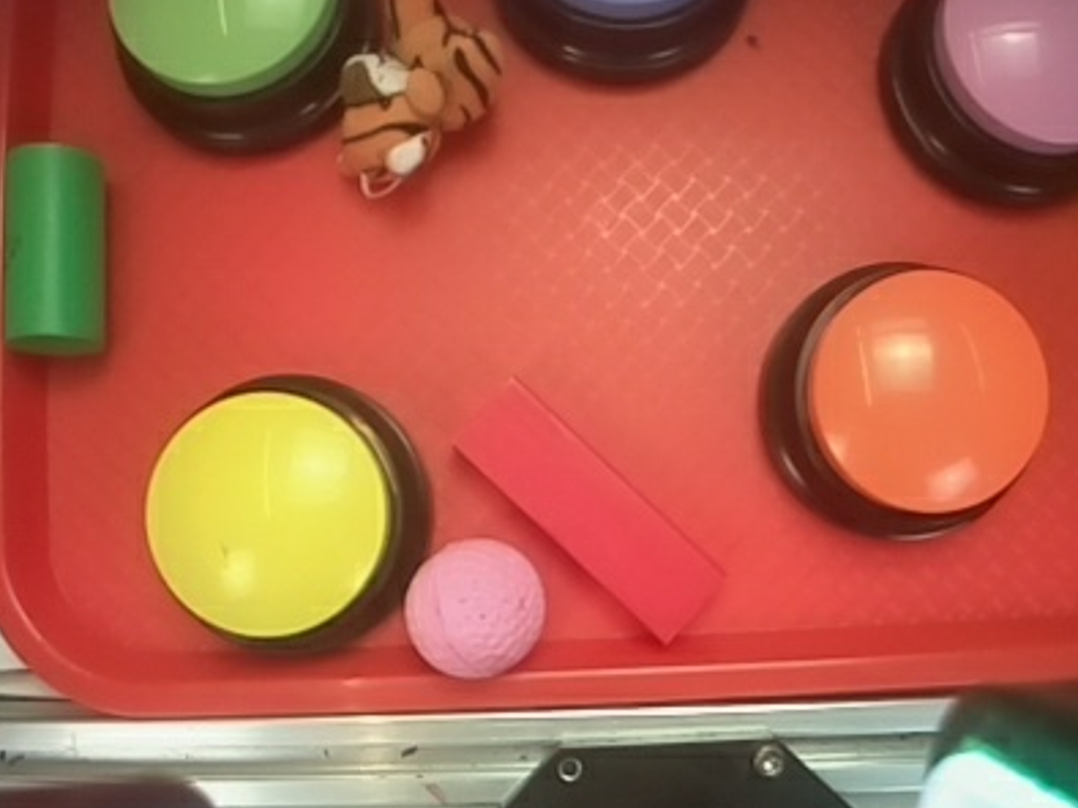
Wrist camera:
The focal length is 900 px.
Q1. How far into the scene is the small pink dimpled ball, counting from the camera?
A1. 260 mm

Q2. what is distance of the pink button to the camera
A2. 260 mm

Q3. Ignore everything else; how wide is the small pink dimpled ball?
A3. 41 mm

